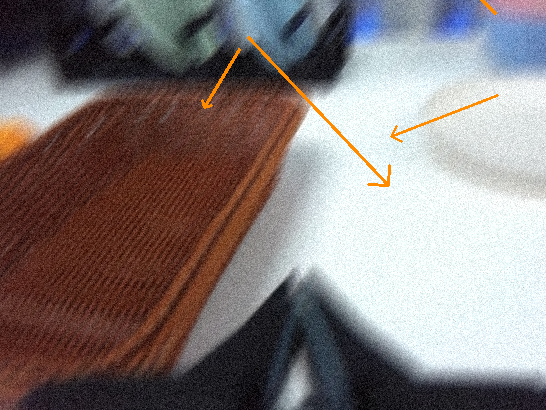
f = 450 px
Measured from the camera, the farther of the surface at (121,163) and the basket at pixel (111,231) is the surface at (121,163).
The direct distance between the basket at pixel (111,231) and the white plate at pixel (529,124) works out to 374 millimetres.
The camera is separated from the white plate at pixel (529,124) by 411 millimetres.
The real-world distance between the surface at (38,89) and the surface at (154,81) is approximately 190 millimetres.
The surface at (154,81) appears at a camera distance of 640 millimetres.
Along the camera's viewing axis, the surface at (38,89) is 695 millimetres out.
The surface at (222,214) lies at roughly 251 millimetres from the camera.
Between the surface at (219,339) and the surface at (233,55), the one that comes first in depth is the surface at (219,339).
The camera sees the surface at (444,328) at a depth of 244 millimetres.
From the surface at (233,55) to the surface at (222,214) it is 473 millimetres.
